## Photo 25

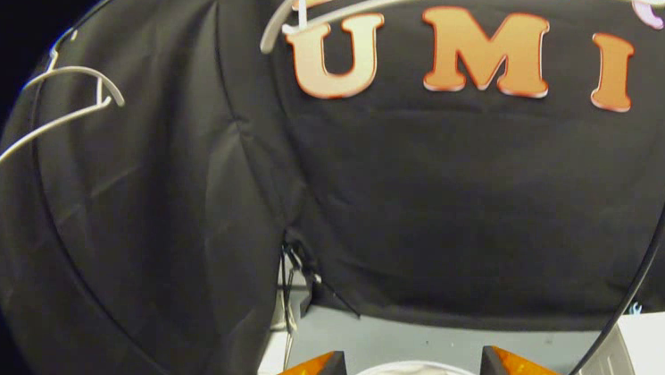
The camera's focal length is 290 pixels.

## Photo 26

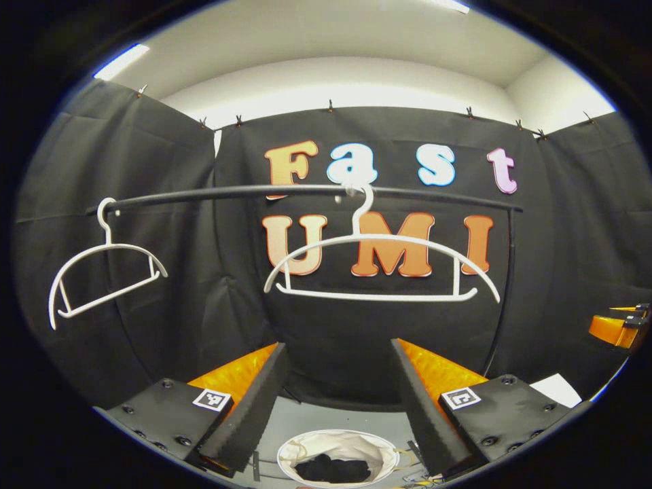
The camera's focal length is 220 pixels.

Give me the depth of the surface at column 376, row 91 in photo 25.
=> Somewhere near 0.834m.
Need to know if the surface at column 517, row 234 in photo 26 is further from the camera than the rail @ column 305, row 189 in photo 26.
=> Yep.
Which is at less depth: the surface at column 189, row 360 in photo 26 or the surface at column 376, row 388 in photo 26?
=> The surface at column 189, row 360 in photo 26 is nearer the lens.
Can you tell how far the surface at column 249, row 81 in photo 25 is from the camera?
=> Its depth is about 0.992m.
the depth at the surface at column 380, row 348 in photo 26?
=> I'd say 0.974m.
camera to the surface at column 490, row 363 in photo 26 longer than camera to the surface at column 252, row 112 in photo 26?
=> Nope.
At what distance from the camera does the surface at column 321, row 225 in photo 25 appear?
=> Somewhere near 1.163m.
